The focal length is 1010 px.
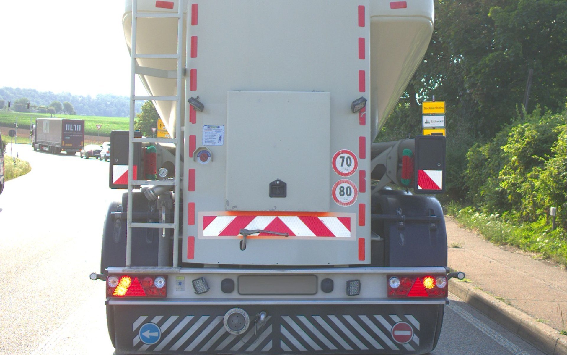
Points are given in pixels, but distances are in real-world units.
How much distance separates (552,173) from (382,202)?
10729mm

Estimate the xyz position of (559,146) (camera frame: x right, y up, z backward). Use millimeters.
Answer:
(5266, 515, -19156)

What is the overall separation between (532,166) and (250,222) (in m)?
13.7

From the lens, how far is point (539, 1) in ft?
82.1

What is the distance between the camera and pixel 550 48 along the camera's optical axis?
28.6m

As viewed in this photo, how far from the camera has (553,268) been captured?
13455 mm

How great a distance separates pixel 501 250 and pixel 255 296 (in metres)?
9.94

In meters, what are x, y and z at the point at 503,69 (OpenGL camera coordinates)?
(5.97, 2.77, -27.16)

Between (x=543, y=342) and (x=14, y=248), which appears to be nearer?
(x=543, y=342)

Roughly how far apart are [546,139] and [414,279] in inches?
510

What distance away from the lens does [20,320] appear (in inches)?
367

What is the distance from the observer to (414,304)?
277 inches

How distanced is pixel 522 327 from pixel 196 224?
3349 millimetres

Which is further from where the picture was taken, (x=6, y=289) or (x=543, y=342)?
(x=6, y=289)

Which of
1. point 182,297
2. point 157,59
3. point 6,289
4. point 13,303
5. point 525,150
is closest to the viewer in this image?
point 182,297

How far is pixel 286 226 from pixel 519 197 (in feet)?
45.5

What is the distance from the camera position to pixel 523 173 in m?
19.9

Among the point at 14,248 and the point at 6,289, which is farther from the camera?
the point at 14,248

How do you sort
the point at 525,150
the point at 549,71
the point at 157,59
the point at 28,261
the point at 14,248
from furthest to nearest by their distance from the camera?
the point at 549,71 → the point at 525,150 → the point at 14,248 → the point at 28,261 → the point at 157,59

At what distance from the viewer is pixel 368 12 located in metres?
7.34

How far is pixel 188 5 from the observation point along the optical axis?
7321mm

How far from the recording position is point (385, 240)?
325 inches

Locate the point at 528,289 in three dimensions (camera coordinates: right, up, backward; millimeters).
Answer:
(2726, -1268, -11156)
